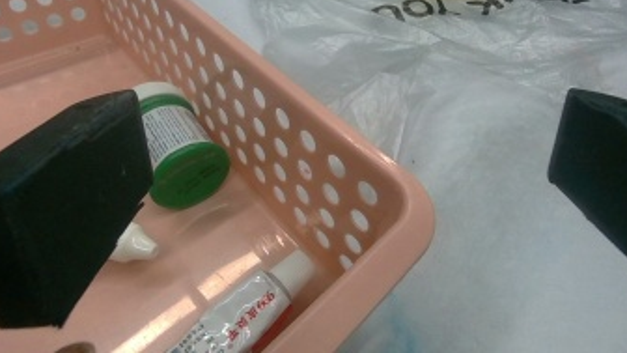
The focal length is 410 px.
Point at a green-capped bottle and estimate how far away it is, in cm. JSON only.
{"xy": [180, 157], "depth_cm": 17.9}
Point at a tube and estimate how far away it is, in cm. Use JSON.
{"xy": [243, 316], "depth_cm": 15.2}
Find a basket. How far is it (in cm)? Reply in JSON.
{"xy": [327, 157], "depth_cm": 14.4}
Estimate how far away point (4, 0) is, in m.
0.25
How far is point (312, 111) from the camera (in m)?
0.14
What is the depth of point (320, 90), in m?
0.27
